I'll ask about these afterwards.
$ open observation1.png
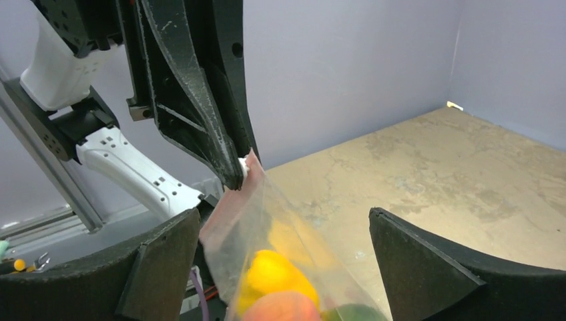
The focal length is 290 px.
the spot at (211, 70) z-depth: 18.0 centimetres
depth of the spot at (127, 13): 16.9 centimetres
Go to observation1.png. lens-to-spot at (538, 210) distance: 50.3 centimetres
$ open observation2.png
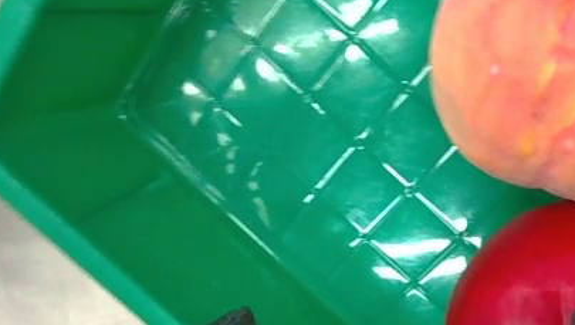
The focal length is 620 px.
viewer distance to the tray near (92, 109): 25.1 centimetres
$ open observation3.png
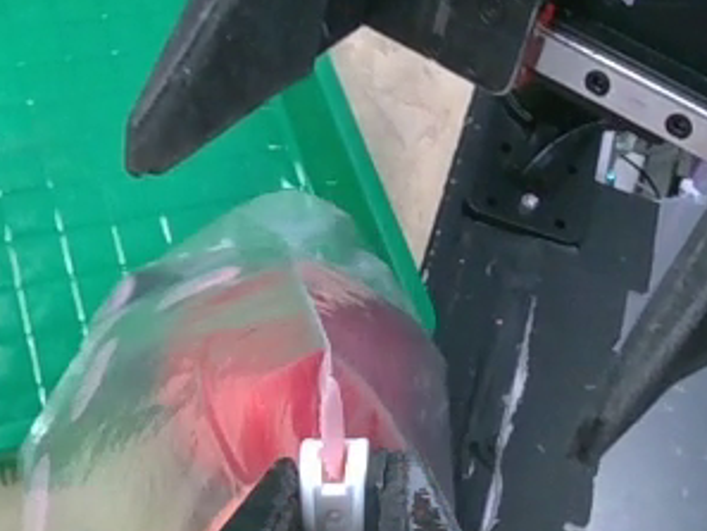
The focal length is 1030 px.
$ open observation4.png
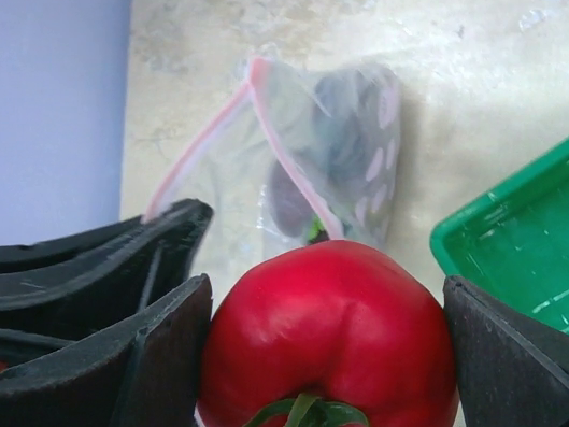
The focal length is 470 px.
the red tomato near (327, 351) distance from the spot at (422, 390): 2.7 centimetres
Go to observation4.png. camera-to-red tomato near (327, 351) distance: 11.8 centimetres
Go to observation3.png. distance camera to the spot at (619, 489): 49.9 centimetres
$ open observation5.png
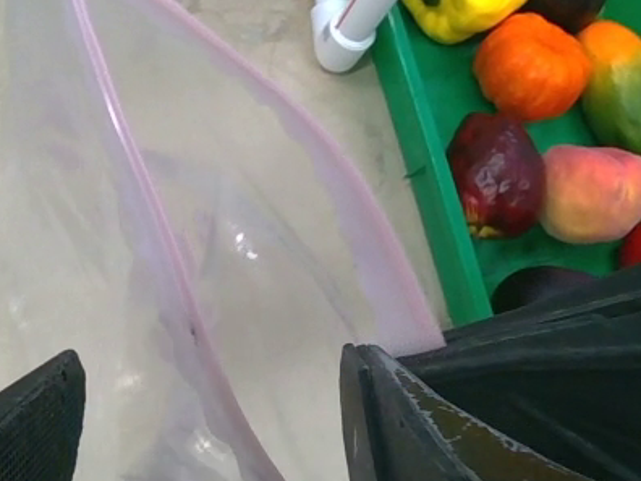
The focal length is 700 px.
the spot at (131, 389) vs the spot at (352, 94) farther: the spot at (352, 94)
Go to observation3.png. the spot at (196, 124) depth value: 19.4 centimetres
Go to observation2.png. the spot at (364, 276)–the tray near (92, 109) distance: 11.8 centimetres
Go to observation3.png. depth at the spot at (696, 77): 21.7 centimetres
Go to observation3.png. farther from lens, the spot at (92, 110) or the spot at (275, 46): the spot at (92, 110)
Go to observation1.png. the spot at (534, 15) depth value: 61.9 centimetres
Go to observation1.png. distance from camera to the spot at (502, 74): 72.3 centimetres
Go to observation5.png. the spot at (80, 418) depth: 11.6 centimetres
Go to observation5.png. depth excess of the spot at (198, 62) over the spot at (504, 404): 33.1 centimetres
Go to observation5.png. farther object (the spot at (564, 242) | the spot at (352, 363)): the spot at (564, 242)
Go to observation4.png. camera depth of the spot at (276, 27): 54.0 centimetres
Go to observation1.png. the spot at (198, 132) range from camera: 18.8 centimetres
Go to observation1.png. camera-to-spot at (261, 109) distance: 70.4 centimetres
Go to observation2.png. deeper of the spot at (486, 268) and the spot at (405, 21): the spot at (405, 21)
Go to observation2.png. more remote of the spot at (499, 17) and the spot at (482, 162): the spot at (482, 162)
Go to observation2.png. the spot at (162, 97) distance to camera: 25.8 centimetres
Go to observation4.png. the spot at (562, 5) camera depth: 36.7 centimetres
